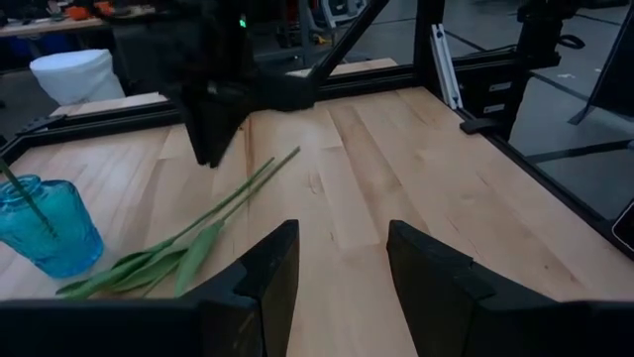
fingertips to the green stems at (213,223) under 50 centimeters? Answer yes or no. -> yes
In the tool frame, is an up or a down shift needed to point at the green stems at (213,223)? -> down
